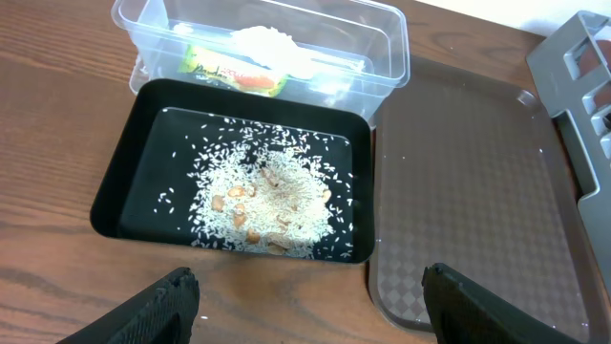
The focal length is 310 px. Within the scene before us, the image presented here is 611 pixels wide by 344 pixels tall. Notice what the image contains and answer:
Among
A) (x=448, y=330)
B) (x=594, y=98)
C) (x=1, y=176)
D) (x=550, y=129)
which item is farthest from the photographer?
(x=550, y=129)

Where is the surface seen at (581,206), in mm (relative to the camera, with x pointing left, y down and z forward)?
(-400, 50, 447)

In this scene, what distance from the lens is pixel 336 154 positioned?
0.404 metres

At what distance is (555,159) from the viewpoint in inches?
18.97

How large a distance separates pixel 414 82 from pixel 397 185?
7.65 inches

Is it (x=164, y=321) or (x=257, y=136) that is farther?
(x=257, y=136)

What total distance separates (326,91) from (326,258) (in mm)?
191

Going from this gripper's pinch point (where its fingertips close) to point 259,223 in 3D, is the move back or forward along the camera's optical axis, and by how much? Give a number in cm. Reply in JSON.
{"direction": "forward", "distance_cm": 24.3}

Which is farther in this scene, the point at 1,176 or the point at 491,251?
the point at 491,251

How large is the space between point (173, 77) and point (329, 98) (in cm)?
19.2

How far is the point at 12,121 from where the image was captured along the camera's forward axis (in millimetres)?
338

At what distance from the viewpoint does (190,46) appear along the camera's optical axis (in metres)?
0.321

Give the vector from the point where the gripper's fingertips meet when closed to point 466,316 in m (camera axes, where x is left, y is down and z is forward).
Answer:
(-0.037, -0.001, -0.026)

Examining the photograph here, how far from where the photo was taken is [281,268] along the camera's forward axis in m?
0.328

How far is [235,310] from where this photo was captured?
0.302m

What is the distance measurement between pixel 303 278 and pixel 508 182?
32.9 centimetres

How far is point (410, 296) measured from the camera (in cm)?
34.1

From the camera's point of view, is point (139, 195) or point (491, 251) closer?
point (139, 195)

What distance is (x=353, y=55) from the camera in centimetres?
46.2

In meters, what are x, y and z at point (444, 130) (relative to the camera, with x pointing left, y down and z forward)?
(-0.204, -0.063, 0.463)

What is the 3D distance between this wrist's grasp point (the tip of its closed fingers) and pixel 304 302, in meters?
0.244

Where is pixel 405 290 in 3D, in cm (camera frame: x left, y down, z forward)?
(-10.8, 13.0, 34.3)

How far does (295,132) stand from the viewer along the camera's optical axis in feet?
1.331

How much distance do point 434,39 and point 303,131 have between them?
33.5 cm

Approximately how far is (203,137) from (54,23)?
0.264 meters

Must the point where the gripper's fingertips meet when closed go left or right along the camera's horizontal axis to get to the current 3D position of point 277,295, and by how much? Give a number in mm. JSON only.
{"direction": "left", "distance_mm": 30}

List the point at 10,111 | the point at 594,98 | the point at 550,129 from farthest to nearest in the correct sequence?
the point at 550,129 → the point at 594,98 → the point at 10,111
